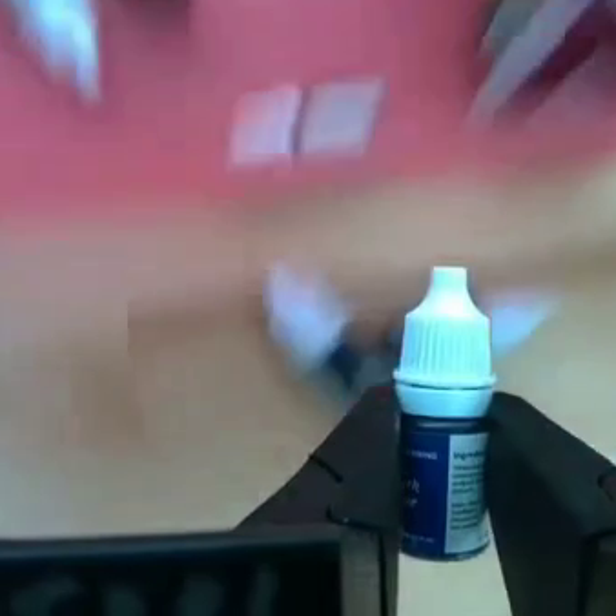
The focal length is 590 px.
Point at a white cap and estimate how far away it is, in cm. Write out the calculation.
Location: (445, 378)
Edges: (403, 341), (491, 341)
Size in pixels = 491 - 403 = 88 px
Real size ≈ 1.4 cm
Distance = focal length · real size / size in pixels = 590 · 1.4 / 88 = 9.4 cm
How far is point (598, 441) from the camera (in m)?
0.186
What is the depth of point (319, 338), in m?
0.153
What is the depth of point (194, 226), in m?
0.163
